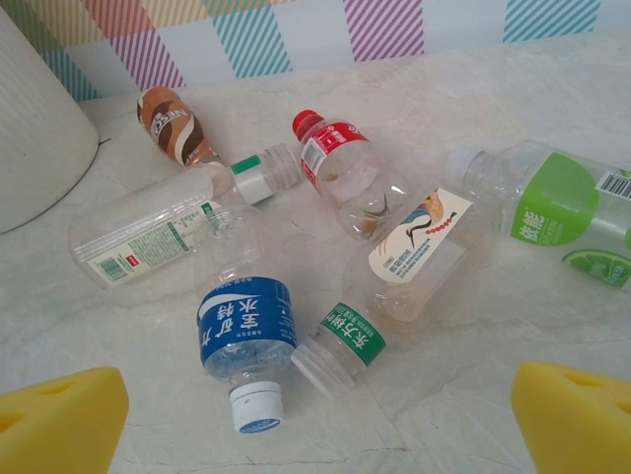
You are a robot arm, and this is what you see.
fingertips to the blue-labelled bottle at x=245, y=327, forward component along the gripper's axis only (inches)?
Roughly 4.7in
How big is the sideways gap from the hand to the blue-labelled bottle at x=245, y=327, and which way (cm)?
4.2cm left
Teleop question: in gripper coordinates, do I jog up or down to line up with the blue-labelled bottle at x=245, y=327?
Down
